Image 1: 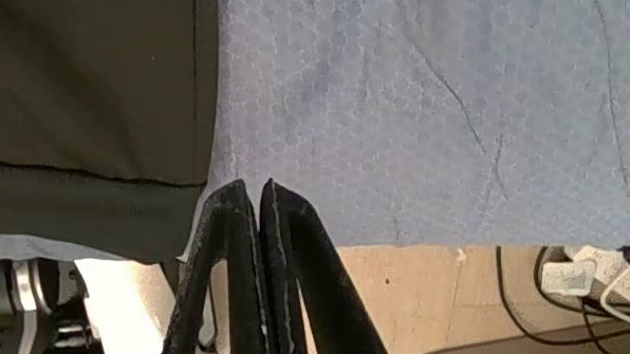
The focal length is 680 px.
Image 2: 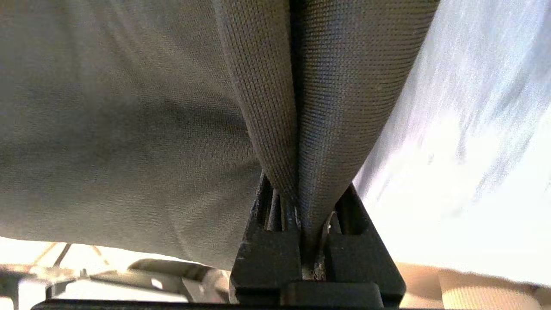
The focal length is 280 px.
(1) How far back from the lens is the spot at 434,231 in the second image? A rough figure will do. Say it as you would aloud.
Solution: eight inches
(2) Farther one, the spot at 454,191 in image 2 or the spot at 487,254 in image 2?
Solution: the spot at 487,254 in image 2
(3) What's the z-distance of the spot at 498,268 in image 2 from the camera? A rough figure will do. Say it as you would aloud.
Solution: ten inches
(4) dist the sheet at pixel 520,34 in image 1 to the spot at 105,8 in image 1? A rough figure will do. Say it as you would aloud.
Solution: seven inches
